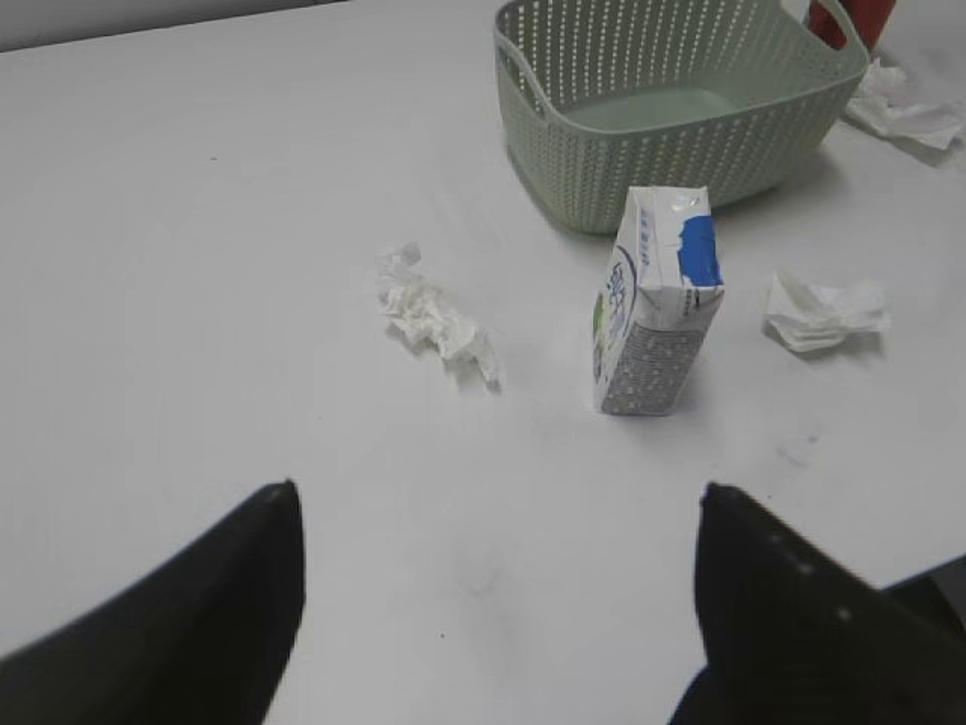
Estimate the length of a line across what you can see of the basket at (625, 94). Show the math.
True size ≈ 20.3 cm
Edge pixels: (503, 116), (838, 116)
Apparent size = 838 - 503 = 335 px
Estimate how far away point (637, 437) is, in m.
0.392
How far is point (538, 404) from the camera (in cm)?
40.2
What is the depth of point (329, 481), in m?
0.372
